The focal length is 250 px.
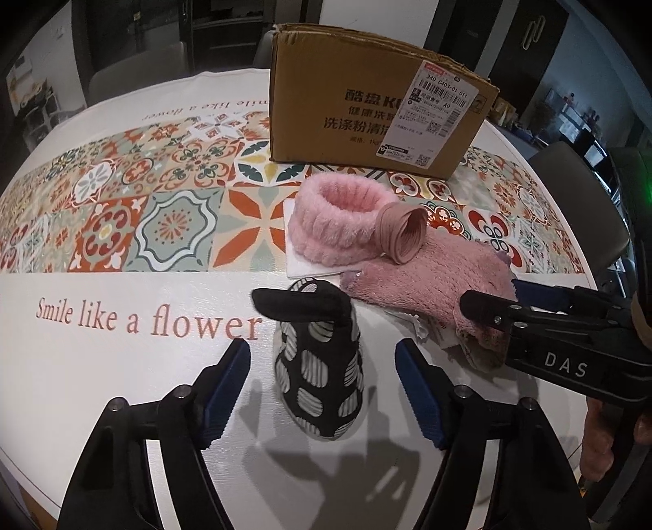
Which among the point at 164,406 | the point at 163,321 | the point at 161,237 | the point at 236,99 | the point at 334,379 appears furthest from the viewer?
the point at 236,99

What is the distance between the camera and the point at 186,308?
0.17 metres

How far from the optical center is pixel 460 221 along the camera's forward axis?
0.843 ft

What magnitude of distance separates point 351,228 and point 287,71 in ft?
0.50

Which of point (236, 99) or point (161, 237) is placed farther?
point (236, 99)

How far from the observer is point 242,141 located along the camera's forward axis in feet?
0.90

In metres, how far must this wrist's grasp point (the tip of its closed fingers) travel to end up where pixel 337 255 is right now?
0.07

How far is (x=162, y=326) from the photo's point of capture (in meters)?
0.16

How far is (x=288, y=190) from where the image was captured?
0.24 m

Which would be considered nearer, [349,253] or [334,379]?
[334,379]

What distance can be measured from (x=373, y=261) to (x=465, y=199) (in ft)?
0.66

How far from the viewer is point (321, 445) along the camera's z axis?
0.14 meters

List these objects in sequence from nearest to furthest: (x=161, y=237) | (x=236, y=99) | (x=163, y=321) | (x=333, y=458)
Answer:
1. (x=333, y=458)
2. (x=163, y=321)
3. (x=161, y=237)
4. (x=236, y=99)

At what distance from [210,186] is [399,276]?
0.671ft

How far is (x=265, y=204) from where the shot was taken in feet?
0.74

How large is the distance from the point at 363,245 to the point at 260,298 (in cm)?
10.8

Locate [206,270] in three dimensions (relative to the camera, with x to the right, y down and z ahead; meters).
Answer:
(-0.094, -0.006, 0.187)

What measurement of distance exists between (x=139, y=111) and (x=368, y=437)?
632mm

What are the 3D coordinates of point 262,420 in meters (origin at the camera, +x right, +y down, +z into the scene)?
(-0.040, 0.094, 0.142)

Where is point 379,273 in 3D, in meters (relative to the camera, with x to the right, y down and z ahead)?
(0.041, -0.003, 0.179)

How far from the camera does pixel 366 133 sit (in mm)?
226

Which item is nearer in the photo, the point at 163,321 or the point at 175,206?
the point at 163,321

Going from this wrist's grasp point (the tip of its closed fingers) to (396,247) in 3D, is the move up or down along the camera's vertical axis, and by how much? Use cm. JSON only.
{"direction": "up", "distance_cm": 5.5}

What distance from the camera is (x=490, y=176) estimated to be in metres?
0.34

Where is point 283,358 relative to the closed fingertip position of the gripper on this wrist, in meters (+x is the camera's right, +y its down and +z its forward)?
(-0.022, 0.009, 0.000)

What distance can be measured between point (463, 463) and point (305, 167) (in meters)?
0.28

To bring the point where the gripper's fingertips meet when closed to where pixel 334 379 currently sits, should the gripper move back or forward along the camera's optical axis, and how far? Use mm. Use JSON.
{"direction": "back", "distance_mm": 24}
